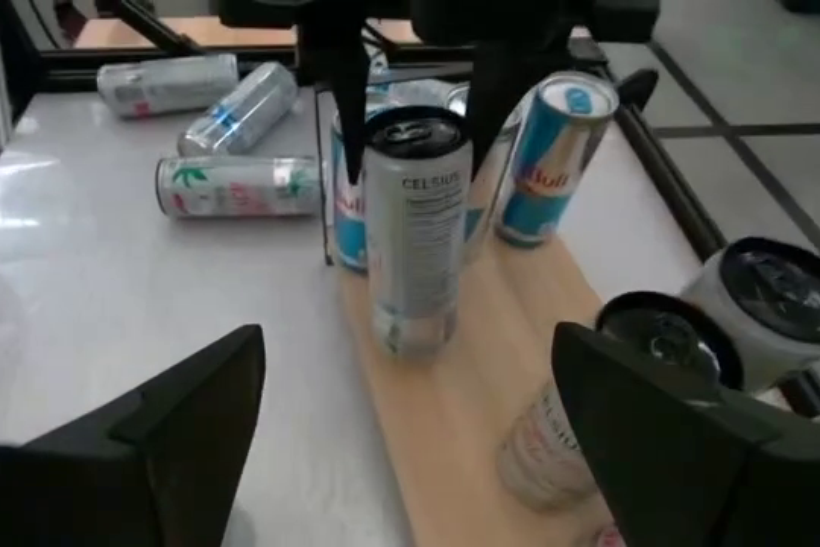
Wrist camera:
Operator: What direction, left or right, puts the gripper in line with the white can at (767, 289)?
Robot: Right
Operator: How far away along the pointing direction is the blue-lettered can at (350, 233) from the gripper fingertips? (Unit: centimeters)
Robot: 25.3 cm
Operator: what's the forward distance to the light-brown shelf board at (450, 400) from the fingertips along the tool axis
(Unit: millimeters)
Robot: 190 mm
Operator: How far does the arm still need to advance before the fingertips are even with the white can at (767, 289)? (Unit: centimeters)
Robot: 9.9 cm
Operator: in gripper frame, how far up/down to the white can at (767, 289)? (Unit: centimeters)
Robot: Down 2.5 cm
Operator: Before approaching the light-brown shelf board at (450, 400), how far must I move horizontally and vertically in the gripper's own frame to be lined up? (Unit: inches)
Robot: Right 2.0 in, then down 5.7 in
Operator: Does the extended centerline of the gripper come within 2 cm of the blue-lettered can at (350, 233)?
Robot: Nope
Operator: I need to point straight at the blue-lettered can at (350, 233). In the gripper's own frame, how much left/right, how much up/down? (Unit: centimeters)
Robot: Left 1.9 cm, then down 4.5 cm
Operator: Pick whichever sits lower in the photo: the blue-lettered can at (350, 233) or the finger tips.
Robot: The finger tips
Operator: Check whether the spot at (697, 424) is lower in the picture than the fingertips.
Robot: Yep
